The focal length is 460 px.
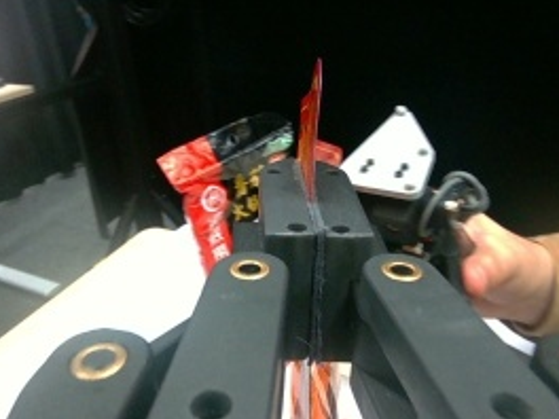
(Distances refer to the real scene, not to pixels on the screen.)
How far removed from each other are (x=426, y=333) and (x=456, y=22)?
1036 mm

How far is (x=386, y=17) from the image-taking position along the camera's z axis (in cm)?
103.1

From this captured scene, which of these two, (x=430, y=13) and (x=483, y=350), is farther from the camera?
(x=430, y=13)

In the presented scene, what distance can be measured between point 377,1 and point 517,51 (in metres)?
0.315

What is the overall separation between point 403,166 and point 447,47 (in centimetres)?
83.4

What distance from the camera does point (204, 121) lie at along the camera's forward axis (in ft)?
4.765

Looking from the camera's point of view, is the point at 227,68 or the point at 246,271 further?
the point at 227,68

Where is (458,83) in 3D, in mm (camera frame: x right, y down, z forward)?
(383, -270, 994)

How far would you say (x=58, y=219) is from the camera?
2.187m

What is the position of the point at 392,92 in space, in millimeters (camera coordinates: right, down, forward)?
(264, -274, 1081)

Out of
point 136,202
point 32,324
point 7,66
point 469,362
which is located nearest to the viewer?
point 469,362

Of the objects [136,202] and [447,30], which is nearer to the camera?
[447,30]

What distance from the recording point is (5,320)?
1558mm

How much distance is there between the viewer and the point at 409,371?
0.062 m

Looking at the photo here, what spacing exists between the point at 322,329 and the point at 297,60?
1.174 meters

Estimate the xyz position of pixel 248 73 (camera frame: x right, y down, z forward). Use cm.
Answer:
(-8.7, -38.2, 129.3)

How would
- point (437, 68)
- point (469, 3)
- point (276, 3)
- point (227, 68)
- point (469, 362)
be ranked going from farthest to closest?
1. point (227, 68)
2. point (276, 3)
3. point (437, 68)
4. point (469, 3)
5. point (469, 362)

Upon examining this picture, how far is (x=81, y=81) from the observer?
1.374 meters

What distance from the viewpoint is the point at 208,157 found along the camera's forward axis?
0.420m

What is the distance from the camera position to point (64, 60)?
8.000 ft

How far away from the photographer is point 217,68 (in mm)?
1351

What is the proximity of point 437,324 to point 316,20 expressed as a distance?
1.164 meters

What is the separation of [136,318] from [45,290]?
1.330 m
